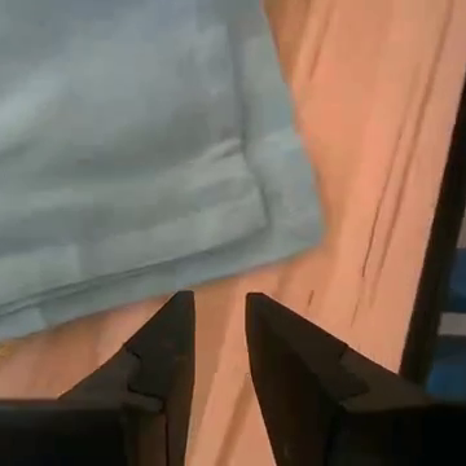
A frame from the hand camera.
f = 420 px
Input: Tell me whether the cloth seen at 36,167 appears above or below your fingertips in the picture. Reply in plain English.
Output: In the picture, the cloth seen at 36,167 is above the fingertips.
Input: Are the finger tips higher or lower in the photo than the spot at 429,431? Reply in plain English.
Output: In the photo, the finger tips appear higher than the spot at 429,431.
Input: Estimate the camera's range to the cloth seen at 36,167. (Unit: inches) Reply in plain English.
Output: The cloth seen at 36,167 has a depth from the camera of 5.6 inches.
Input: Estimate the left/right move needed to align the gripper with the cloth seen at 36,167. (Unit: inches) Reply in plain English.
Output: Measured sideways from the fingers, the position of the cloth seen at 36,167 is 2.3 inches to the left.
